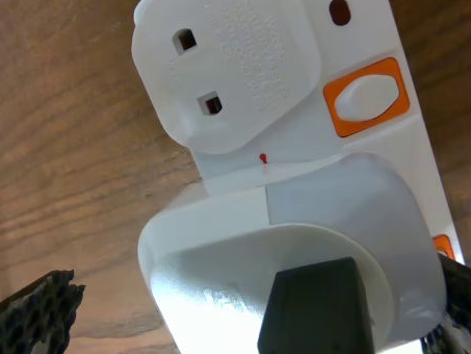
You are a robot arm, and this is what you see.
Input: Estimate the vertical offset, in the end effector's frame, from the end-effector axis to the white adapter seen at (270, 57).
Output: up 6.0 centimetres
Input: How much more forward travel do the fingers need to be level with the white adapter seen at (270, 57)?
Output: 1.9 centimetres
